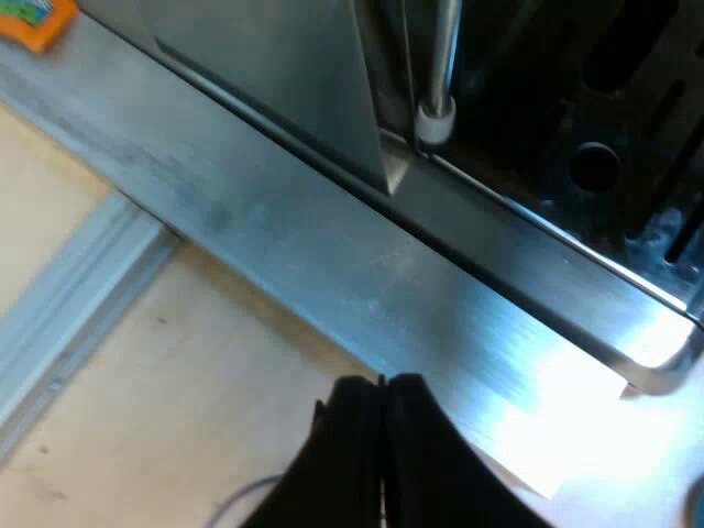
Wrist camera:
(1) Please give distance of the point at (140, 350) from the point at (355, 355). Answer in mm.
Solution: 115 millimetres
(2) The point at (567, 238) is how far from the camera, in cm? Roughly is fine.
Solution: 25 centimetres
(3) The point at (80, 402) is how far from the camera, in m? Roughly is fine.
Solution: 0.30 metres
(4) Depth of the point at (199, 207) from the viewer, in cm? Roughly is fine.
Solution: 27 centimetres
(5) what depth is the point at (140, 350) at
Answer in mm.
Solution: 308 millimetres
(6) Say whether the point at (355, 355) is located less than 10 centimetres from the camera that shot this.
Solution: no
